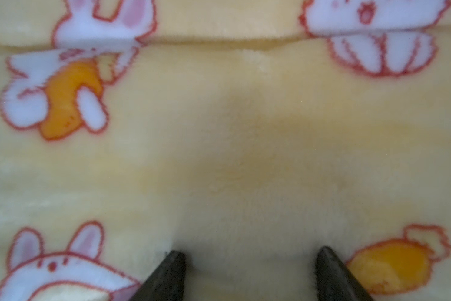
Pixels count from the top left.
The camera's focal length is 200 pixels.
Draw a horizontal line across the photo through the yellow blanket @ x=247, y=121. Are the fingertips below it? yes
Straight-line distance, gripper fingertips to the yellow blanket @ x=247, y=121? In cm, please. 6cm
